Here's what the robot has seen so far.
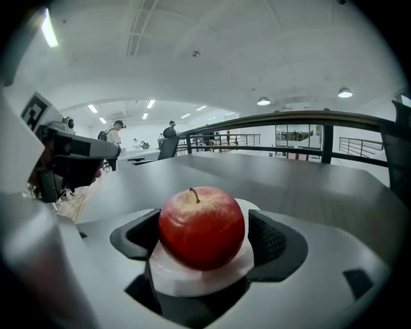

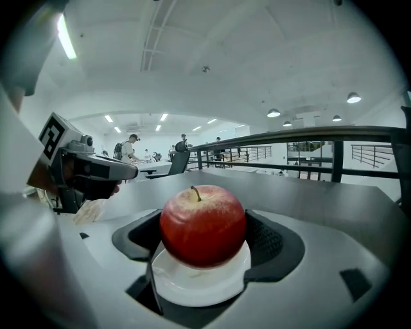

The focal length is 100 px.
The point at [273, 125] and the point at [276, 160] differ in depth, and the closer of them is the point at [273, 125].
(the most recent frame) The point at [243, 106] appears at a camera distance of 397.7 centimetres.
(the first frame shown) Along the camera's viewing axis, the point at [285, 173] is 28.7 centimetres out.
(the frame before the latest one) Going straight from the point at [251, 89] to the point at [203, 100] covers 246.9 centimetres.
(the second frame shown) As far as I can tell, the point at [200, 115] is 318.9 centimetres from the camera.
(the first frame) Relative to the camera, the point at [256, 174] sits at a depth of 31.7 centimetres.
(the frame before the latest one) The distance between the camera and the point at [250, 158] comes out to 54.5 centimetres.
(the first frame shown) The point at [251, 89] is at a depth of 354.5 centimetres.
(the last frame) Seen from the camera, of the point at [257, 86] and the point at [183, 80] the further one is the point at [257, 86].
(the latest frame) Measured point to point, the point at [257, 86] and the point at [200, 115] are 256.9 centimetres apart.
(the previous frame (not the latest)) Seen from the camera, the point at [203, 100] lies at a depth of 322.1 centimetres.
